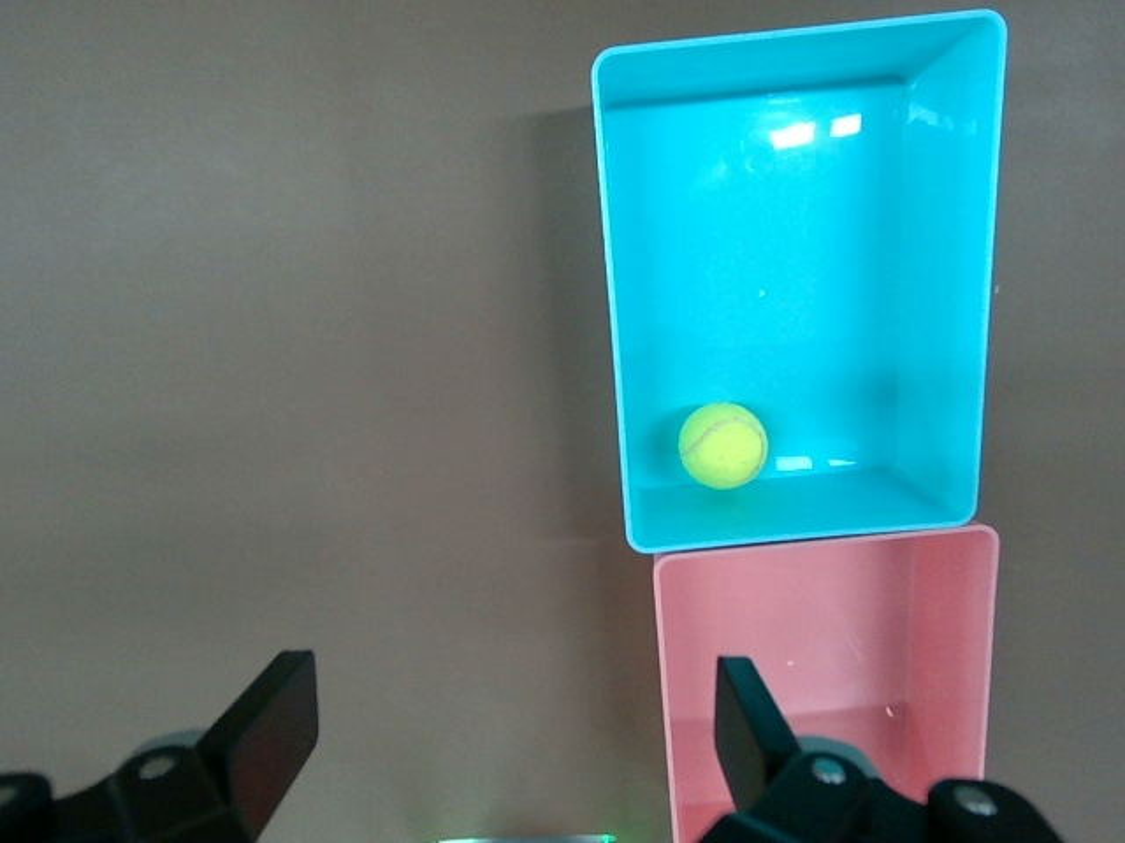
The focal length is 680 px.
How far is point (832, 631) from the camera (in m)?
0.588
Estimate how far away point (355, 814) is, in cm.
64.1
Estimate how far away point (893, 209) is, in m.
0.504
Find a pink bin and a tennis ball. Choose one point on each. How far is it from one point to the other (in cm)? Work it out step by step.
Pink bin: pixel (828, 633), depth ≈ 58.8 cm
Tennis ball: pixel (725, 446), depth ≈ 48.7 cm
Difference in the image plane ≈ 20.1 cm
Depth difference = 58.8 - 48.7 = 10.1 cm
Straight-line distance = √(difference in the image plane² + depth difference²) = √(20.1² + 10.1²) = 22.5 cm
